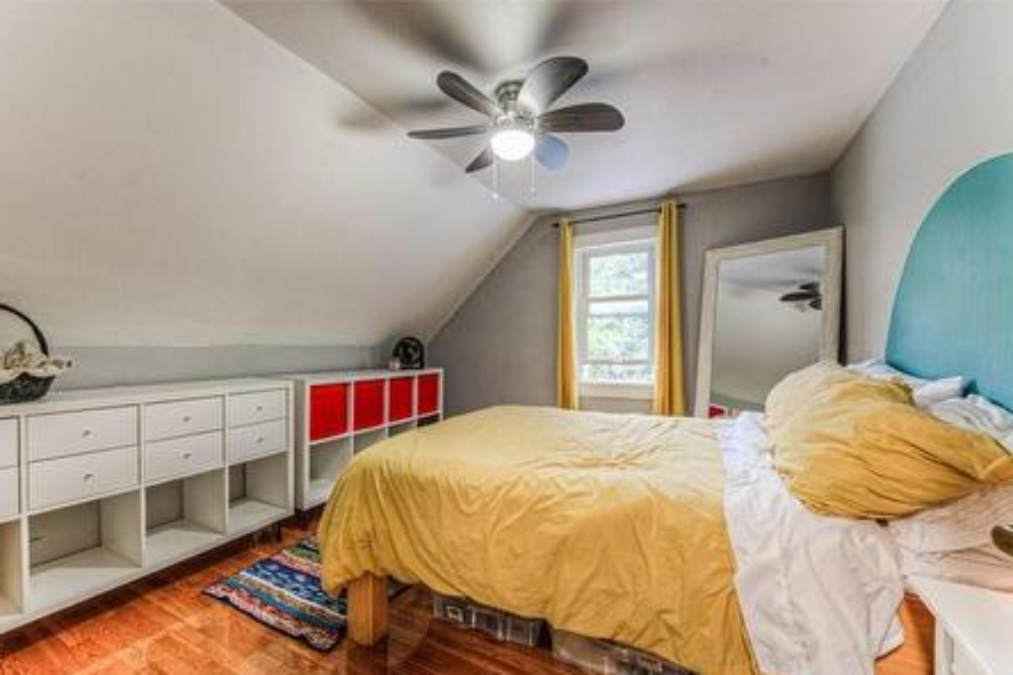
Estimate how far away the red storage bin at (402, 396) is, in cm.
368.6
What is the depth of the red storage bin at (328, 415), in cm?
296.4
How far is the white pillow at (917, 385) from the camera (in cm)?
135.5
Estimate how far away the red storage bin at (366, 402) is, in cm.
332.4
